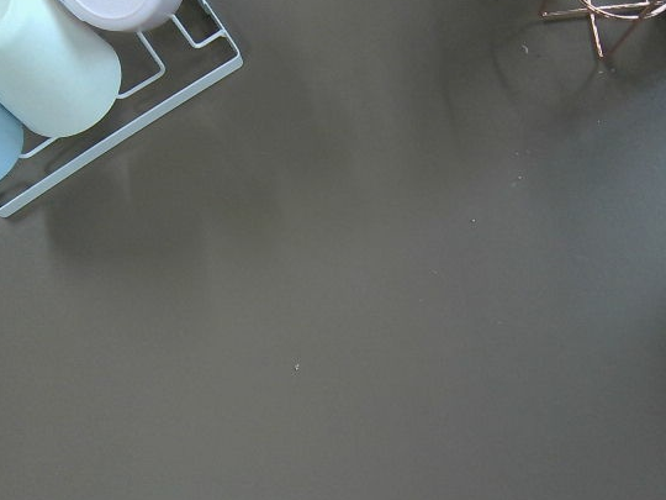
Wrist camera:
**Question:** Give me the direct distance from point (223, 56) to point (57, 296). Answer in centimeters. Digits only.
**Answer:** 22.8

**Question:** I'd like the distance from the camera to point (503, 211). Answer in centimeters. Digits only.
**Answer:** 43.5

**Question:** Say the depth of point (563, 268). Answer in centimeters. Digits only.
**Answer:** 42.5

